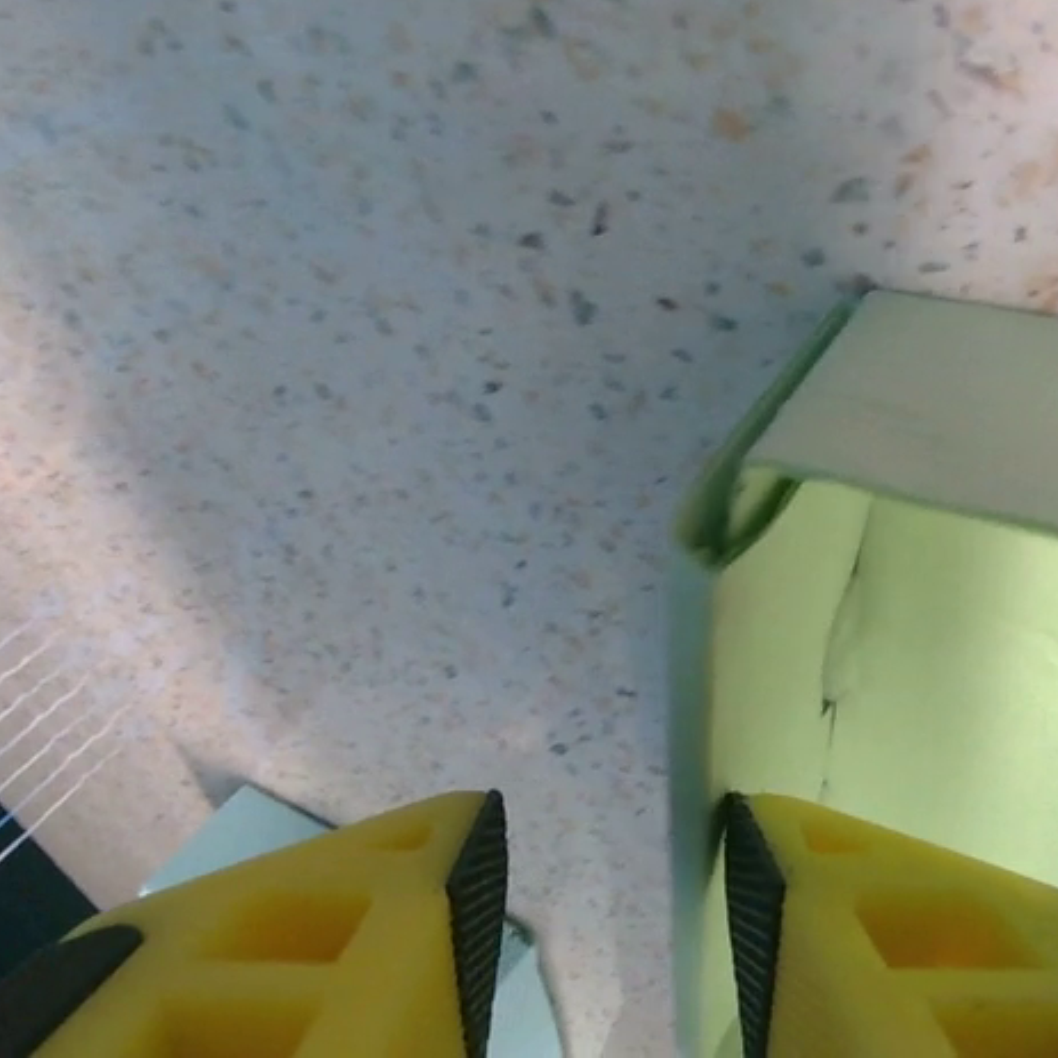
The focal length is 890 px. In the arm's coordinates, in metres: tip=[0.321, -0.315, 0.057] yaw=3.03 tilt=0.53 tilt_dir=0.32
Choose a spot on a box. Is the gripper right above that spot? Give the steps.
Box: pixel (1015, 624)
Where the gripper would land: (763, 582)
Error right in the picture ≈ 0.031 m
Error up in the picture ≈ 0.007 m, after correcting for the viewing angle (in raw pixels, the point is below the landing spot)
Picture right, in the arm's axes = (cos(yaw), sin(yaw)) = (cos(3.03), sin(3.03)) = (-0.994, 0.111)
Picture up, in the arm's axes = (-sin(yaw), cos(yaw)) = (-0.111, -0.994)
Move = error right × picture right + error up × picture up = 0.031 × (-0.994, 0.111) + 0.007 × (-0.111, -0.994) = (-0.032, -0.004) m
New position = tip + move = (0.321, -0.315) + (-0.032, -0.004) = (0.289, -0.319) m
Distance to move = √((-0.032)² + (-0.004)²) = 0.032 m
Lined up (within 0.02 m)? 0.032 ≥ 0.02, so no
